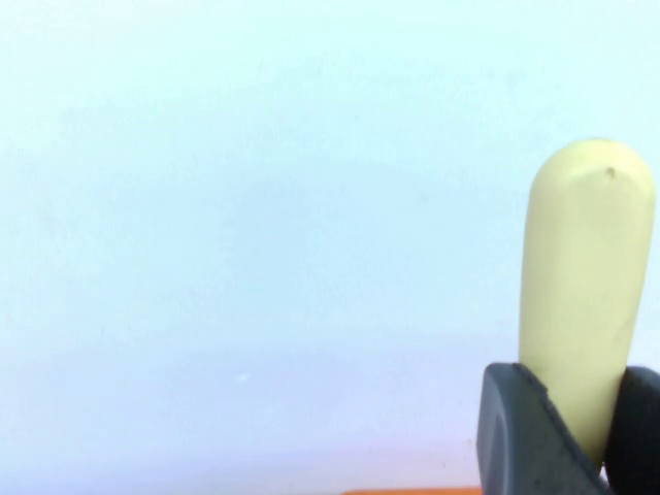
<question>Compared with the surface at (583, 458), is the surface at (636, 462) farther from the camera?</question>
<answer>Yes.</answer>
<question>How far is it from the surface at (583, 458) over to the surface at (636, 462)? Round it.</question>
<answer>About 0.03 metres.</answer>
<question>What's the distance to the surface at (566, 462) from the camera position? Round it.</question>
<answer>About 0.08 metres.</answer>
<question>Is distance camera to the surface at (637, 388) smaller than 0.2 metres?</question>
<answer>Yes.</answer>
